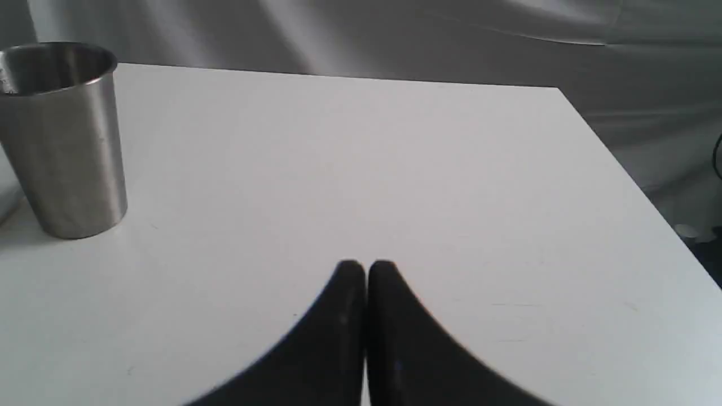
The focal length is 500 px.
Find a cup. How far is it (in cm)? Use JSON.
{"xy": [62, 137], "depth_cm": 31.2}
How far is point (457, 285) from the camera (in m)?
0.373
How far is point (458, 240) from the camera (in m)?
0.418
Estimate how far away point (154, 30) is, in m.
0.743
